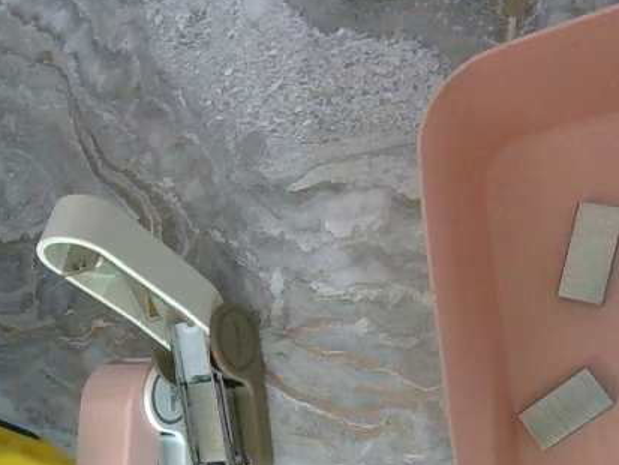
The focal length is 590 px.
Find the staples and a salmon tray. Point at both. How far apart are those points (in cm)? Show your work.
Staples: pixel (591, 254), depth ≈ 15.8 cm
Salmon tray: pixel (460, 243), depth ≈ 15.1 cm
Difference across the image ≈ 3.7 cm
Depth difference = 15.8 - 15.1 = 0.7 cm
Straight-line distance = √(difference across the image² + depth difference²) = √(3.7² + 0.7²) = 3.8 cm
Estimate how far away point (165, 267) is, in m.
0.17
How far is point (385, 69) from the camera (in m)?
0.20
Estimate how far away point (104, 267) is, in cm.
17.0
